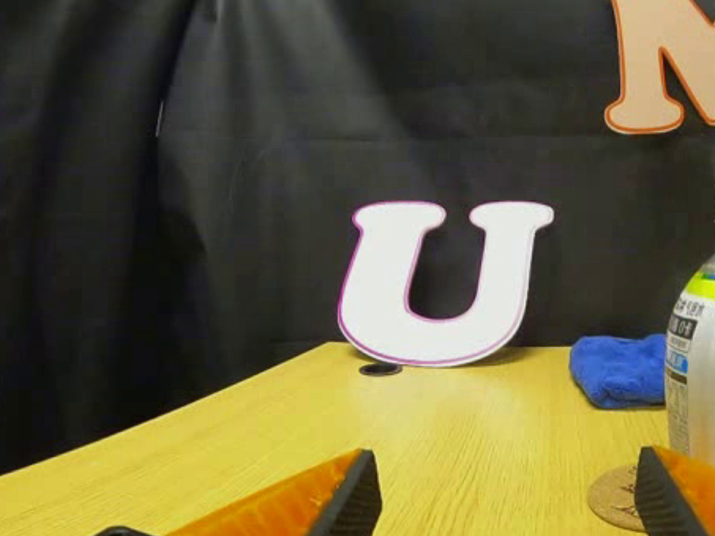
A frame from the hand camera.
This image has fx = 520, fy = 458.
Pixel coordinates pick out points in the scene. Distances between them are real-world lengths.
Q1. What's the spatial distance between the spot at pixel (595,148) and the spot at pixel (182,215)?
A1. 0.61 metres

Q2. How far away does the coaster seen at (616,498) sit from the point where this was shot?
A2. 0.24 metres

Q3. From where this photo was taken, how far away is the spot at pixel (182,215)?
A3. 0.74 metres

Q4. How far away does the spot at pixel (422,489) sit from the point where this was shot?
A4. 0.29 metres

